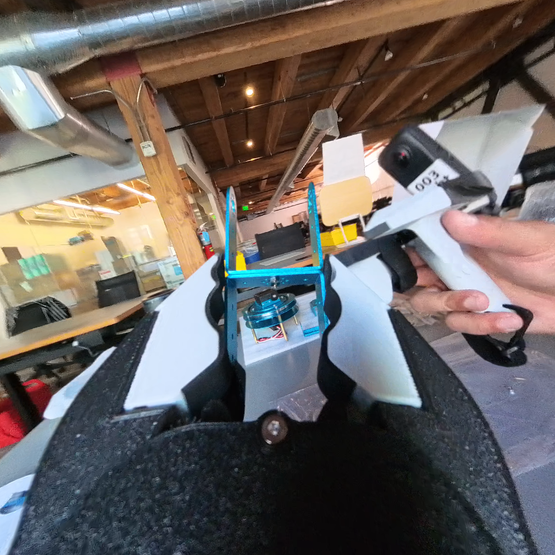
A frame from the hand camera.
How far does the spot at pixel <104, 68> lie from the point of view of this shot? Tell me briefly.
Close to 218.3 cm.

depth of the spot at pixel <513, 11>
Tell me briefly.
Approximately 339.1 cm.

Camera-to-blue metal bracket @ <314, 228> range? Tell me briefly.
About 14.7 cm from the camera.

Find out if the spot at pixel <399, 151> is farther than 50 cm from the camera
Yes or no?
no

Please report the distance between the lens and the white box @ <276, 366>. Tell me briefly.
Close to 40.3 cm.

